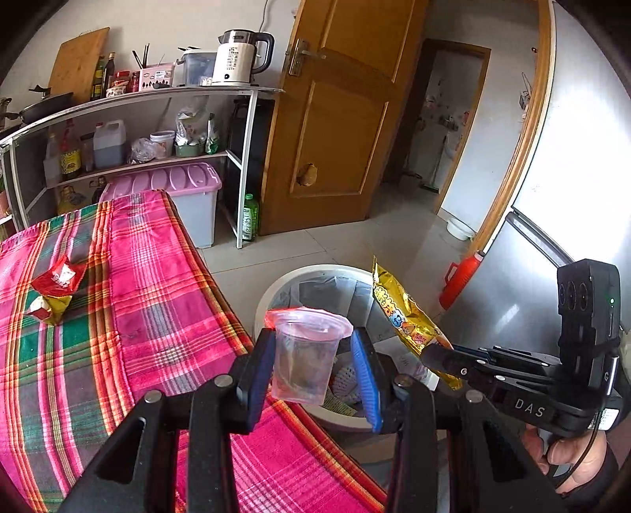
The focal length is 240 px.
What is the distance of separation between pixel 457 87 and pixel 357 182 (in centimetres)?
262.7

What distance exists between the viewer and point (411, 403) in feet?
0.210

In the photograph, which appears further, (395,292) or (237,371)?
(395,292)

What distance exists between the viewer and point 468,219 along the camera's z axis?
6.430 feet

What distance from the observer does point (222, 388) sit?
0.071 metres

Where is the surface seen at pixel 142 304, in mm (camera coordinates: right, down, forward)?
(-163, 32, 192)

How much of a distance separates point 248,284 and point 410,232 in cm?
129.9

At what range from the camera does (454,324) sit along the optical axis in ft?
2.085

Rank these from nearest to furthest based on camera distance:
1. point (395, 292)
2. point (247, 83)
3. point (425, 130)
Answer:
point (395, 292) < point (247, 83) < point (425, 130)

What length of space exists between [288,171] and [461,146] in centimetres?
183.2

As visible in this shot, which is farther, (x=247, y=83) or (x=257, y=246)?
(x=257, y=246)

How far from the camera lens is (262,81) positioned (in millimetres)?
794

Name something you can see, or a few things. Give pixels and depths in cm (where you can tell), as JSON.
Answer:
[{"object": "wooden door", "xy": [335, 118], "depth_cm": 99.7}, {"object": "clear plastic cup", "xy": [306, 357]}, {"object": "white trash bin", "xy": [276, 292], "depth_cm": 30.2}, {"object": "shelf rack", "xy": [130, 118], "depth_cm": 74.0}, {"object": "wrapper", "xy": [402, 312], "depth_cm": 18.5}, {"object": "silver fridge", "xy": [552, 237]}]

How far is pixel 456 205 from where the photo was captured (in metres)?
2.027

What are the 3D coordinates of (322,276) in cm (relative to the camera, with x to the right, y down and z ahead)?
(1.5, 0.7, 36.2)

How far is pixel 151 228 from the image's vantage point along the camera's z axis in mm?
280

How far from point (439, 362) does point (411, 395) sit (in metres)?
0.108

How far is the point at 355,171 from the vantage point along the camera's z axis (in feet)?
4.237
